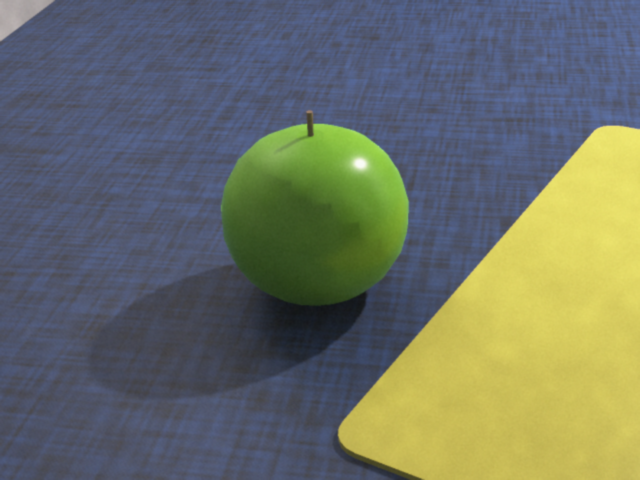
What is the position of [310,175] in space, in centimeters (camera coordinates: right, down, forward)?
(-0.4, -2.4, 38.3)

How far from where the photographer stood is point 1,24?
73.5 cm

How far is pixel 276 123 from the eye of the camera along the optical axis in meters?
0.587

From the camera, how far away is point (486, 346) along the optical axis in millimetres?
391

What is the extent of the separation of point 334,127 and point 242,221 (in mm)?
56

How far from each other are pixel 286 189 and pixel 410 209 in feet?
0.403

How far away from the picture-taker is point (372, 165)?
0.394 meters

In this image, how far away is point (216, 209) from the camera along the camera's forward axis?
50.0cm

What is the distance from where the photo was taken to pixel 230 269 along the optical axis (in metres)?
0.452

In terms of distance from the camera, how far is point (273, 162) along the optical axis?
0.391 meters

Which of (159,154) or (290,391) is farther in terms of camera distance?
(159,154)

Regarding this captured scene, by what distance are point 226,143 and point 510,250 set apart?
0.189 metres

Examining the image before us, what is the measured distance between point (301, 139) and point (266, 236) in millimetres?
42

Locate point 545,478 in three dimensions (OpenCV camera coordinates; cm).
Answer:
(7.3, 7.8, 32.8)

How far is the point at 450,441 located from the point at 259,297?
120 mm

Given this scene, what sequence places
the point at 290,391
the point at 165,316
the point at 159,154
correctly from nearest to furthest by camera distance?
the point at 290,391 → the point at 165,316 → the point at 159,154

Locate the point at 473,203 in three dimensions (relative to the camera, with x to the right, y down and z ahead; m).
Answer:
(0.075, -0.018, 0.494)

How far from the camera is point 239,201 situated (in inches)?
15.52

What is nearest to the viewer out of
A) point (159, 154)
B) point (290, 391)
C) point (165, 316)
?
point (290, 391)

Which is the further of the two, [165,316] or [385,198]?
[165,316]

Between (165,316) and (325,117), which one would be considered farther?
(325,117)

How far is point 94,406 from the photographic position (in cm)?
37.3

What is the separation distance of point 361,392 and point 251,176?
0.307ft
